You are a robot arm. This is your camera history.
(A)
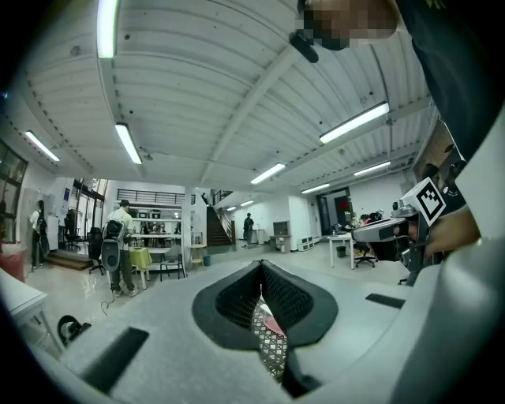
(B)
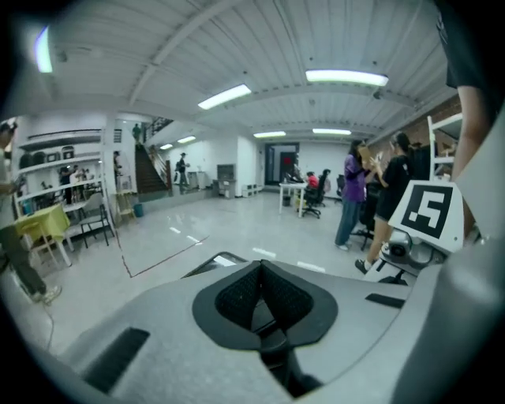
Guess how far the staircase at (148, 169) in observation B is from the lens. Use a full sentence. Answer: The range from the camera to the staircase at (148, 169) in observation B is 4.06 metres.
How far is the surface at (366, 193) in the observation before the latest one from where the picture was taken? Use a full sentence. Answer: The distance from the camera to the surface at (366, 193) in the observation before the latest one is 4.14 metres.
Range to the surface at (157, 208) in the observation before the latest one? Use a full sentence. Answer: From the lens, the surface at (157, 208) in the observation before the latest one is about 2.67 metres away.
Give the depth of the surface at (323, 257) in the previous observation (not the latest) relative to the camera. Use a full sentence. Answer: From the lens, the surface at (323, 257) in the previous observation (not the latest) is about 3.22 metres away.
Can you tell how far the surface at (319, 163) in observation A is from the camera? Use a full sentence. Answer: The surface at (319, 163) in observation A has a depth from the camera of 3.31 metres.
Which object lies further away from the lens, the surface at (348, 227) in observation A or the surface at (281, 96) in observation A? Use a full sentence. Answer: Of the surface at (348, 227) in observation A and the surface at (281, 96) in observation A, the one with the larger depth is the surface at (348, 227) in observation A.
